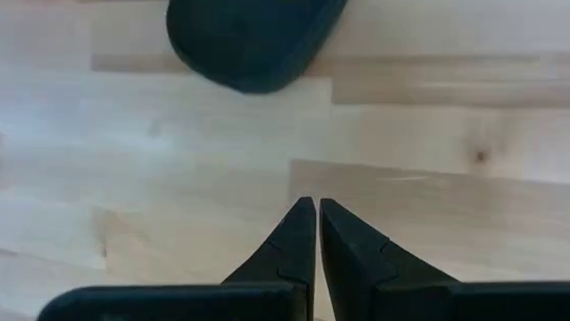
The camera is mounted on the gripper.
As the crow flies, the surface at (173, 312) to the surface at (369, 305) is 1.6 inches.
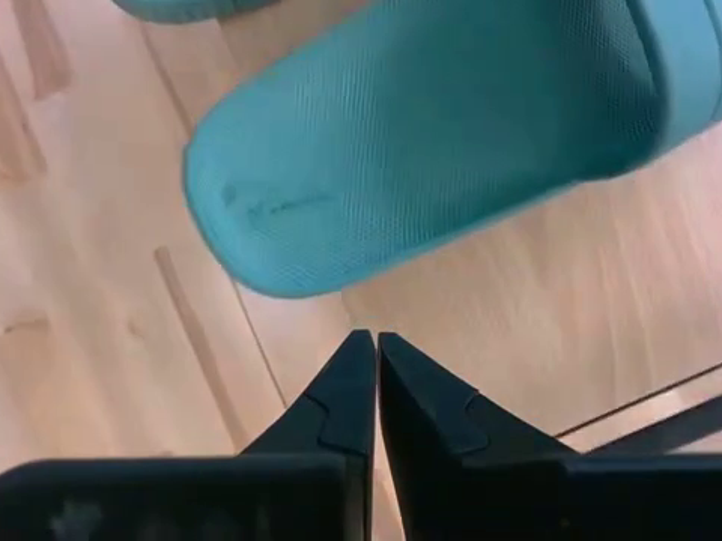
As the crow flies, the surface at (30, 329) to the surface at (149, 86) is 7.6 inches.
